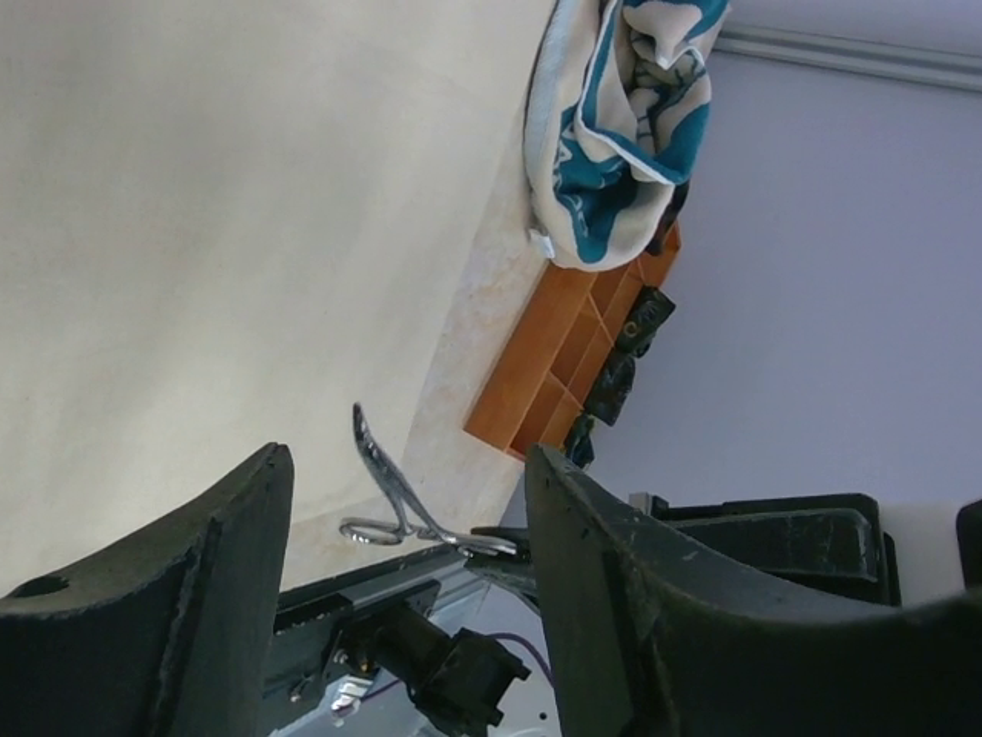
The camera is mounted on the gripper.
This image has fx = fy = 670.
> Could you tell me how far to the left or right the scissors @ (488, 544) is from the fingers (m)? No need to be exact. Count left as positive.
-0.03
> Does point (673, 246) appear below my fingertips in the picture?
no
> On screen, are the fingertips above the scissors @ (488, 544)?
yes
